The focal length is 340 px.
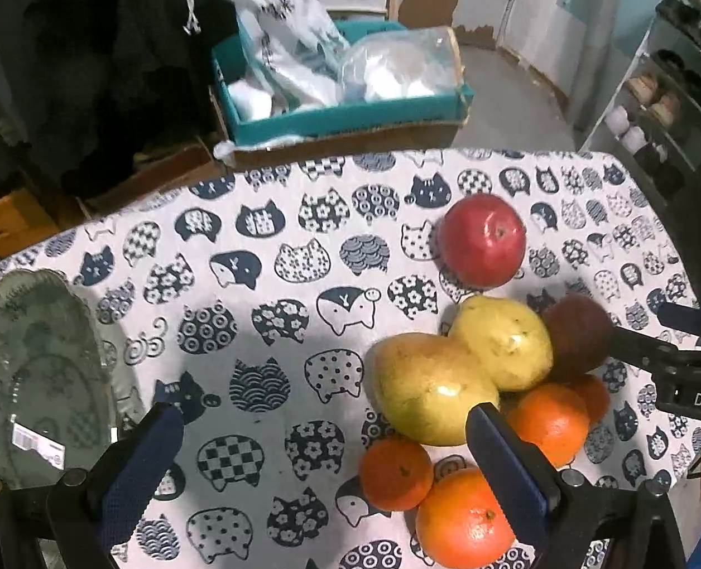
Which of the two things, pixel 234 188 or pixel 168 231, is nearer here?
pixel 168 231

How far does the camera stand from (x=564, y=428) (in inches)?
6.86

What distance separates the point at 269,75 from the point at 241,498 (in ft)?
1.56

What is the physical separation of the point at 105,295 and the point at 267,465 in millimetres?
182

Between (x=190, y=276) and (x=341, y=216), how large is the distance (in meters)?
0.13

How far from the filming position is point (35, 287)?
0.21 metres

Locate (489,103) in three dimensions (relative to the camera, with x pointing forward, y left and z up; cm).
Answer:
(109.2, -53.3, 68.6)

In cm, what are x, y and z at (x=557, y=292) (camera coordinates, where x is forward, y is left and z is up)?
(28.6, -19.9, -0.4)

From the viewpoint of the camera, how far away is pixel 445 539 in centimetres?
14.3

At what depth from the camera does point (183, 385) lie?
0.19m

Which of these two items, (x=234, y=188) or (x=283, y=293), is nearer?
(x=283, y=293)

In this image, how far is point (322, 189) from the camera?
0.28 meters

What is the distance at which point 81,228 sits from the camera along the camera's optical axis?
9.39 inches

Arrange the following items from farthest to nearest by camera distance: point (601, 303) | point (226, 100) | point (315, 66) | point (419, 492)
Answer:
point (315, 66) → point (226, 100) → point (601, 303) → point (419, 492)

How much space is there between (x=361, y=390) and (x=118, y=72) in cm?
55.1

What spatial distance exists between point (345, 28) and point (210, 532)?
0.72 m

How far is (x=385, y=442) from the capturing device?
0.609 feet

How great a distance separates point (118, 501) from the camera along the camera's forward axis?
56 mm

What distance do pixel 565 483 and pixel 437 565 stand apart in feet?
0.55

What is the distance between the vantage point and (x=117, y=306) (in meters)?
0.21

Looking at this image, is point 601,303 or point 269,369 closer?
point 269,369

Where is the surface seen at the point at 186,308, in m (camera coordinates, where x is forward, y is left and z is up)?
(0.212, 0.110, -0.015)

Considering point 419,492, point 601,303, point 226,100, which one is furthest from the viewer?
point 226,100
